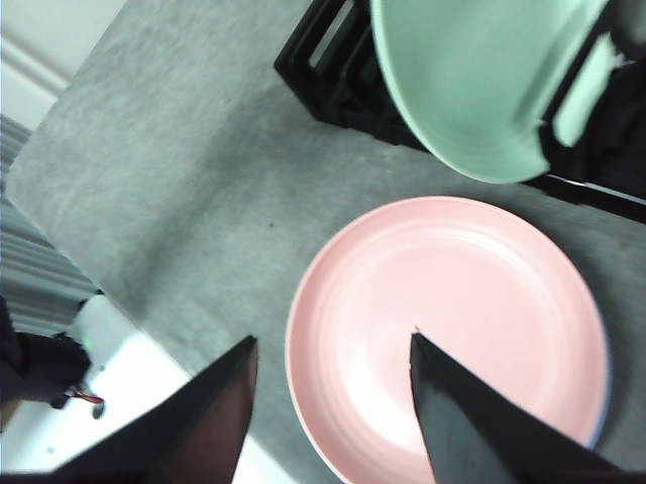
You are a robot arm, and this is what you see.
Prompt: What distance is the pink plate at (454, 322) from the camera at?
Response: ~316 millimeters.

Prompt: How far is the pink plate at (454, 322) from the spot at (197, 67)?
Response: ~447 millimeters.

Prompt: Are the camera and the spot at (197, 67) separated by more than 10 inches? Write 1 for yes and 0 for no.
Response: 1

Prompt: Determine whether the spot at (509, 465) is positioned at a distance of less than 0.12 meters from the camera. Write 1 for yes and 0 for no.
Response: 1

